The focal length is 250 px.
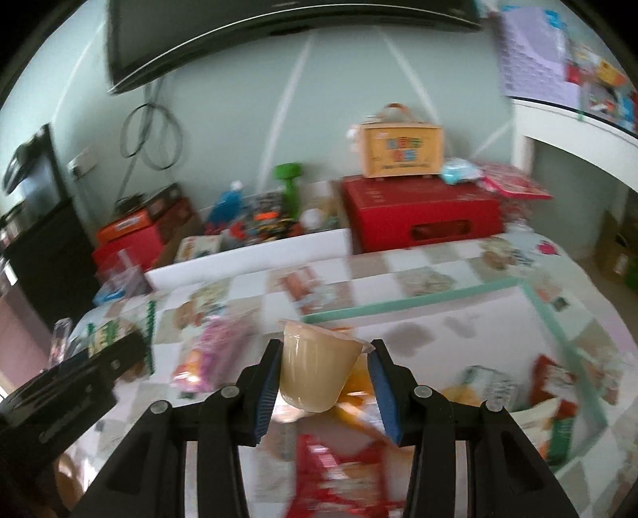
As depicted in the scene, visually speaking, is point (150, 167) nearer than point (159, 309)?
No

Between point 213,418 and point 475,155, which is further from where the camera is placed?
point 475,155

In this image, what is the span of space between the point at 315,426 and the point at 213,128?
0.70 m

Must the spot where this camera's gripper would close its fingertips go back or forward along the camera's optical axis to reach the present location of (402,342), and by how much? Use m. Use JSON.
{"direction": "forward", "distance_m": 0.124}

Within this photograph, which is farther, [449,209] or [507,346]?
[449,209]

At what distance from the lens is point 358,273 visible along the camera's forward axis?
354mm

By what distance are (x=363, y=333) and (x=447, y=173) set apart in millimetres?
476

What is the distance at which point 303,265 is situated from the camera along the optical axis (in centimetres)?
38.5

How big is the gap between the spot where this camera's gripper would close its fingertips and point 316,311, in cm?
18.3

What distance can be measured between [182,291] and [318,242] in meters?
0.25

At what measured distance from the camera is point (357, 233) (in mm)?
481

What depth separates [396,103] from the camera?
47.2cm

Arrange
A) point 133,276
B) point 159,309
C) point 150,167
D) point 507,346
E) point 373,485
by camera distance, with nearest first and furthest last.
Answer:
point 373,485 → point 507,346 → point 159,309 → point 133,276 → point 150,167

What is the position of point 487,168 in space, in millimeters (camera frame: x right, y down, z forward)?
(438, -301, 494)

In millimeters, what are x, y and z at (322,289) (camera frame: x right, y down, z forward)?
(-1, 11, 338)

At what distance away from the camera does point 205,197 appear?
641 millimetres

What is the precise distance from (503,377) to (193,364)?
1.015 feet

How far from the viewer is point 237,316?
12.71 inches

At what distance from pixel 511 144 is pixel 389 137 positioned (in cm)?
50.2

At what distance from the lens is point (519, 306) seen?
0.25 m

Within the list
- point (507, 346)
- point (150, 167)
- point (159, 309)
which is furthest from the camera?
point (150, 167)

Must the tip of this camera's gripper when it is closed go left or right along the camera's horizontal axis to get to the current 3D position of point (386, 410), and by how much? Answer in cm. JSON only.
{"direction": "right", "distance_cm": 2.2}

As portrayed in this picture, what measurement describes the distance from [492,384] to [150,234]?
2.237ft

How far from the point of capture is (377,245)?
453 mm

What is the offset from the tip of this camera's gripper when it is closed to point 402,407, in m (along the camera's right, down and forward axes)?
(0.025, 0.004, -0.060)

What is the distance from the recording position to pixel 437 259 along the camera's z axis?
1.150 ft

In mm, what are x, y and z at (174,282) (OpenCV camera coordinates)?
(-291, 1, 419)
